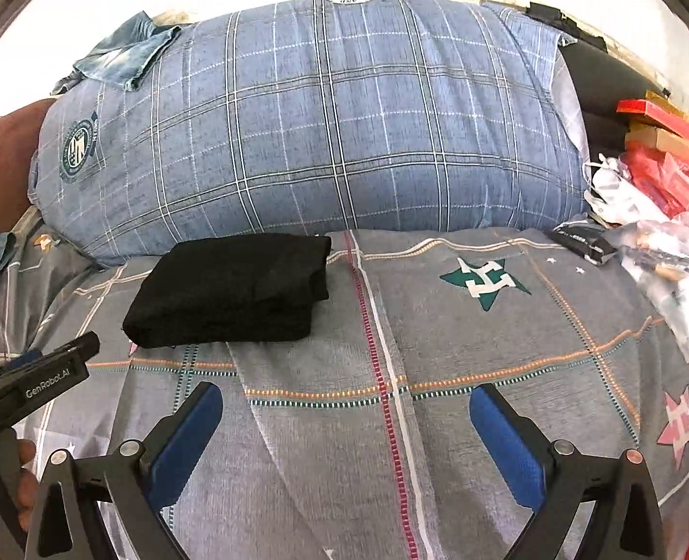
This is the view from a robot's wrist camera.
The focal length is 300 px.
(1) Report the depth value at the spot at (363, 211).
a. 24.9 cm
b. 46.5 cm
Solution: b
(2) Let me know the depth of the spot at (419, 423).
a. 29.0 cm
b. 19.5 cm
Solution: b
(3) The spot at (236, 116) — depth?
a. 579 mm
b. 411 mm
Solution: b
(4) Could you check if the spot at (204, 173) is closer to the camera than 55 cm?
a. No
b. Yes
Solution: b
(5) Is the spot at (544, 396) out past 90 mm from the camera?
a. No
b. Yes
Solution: b
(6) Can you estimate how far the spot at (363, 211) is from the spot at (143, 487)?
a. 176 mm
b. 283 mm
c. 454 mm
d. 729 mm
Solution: c
